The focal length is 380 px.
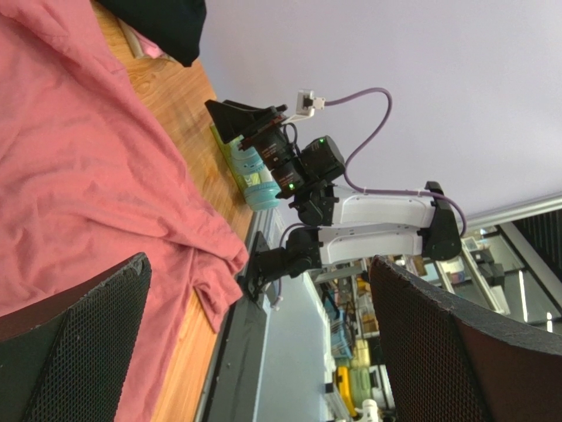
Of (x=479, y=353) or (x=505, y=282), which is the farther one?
(x=505, y=282)

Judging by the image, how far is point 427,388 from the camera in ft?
0.32

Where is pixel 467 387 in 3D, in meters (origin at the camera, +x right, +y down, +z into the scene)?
(0.038, 0.036, 0.079)

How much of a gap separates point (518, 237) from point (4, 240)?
5.20 meters

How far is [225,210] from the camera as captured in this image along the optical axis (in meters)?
0.76

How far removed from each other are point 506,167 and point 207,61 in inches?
30.96

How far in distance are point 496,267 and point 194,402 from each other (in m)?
4.79

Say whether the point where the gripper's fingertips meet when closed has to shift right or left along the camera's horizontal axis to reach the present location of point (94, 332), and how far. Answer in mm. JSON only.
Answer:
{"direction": "left", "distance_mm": 40}

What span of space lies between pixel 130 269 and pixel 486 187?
1080 millimetres

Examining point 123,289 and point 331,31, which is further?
point 331,31

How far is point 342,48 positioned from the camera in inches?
33.96

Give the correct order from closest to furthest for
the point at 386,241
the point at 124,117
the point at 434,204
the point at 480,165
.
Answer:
the point at 124,117 → the point at 434,204 → the point at 386,241 → the point at 480,165

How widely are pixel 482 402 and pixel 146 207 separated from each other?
453 millimetres

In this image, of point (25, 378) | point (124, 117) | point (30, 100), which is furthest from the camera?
point (124, 117)

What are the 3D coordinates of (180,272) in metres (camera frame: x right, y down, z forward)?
(-0.136, 0.082, 0.502)

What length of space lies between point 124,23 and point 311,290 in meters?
0.92

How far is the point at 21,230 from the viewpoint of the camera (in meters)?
0.31

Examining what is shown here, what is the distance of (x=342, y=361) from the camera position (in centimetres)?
418.9

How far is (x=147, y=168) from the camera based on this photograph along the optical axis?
1.647ft

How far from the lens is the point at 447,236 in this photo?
69.5 cm

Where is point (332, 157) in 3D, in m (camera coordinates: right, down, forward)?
(0.086, -0.090, 0.647)

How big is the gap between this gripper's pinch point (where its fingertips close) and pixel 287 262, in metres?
0.63

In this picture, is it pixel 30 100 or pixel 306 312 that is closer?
pixel 30 100

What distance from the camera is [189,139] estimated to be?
0.69 m

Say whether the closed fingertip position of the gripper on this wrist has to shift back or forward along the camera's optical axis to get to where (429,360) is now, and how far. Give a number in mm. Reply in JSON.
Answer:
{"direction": "back", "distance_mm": 52}

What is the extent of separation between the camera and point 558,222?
4.07 m

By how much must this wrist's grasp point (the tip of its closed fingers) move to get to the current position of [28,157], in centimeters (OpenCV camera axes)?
(-22.6, -7.0, 19.1)
